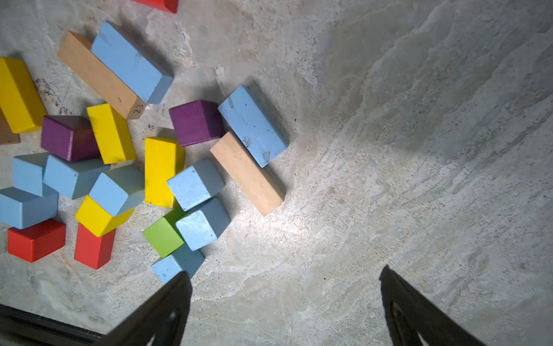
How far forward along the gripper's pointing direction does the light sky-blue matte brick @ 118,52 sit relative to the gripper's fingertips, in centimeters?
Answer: 12.1 cm along the approach axis.
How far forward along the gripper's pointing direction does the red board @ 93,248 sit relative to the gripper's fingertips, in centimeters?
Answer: 8.8 cm along the approach axis.
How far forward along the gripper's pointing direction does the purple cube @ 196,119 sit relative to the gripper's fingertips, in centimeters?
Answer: 8.9 cm along the approach axis.
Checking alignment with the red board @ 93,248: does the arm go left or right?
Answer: Left, no doubt.
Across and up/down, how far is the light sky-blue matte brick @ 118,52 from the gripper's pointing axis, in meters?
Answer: You'd move 0.137 m left and 0.098 m up.
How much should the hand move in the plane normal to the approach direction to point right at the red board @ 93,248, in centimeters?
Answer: You'd move 20.4 cm left and 7.4 cm down.
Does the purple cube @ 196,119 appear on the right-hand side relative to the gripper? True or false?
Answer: false
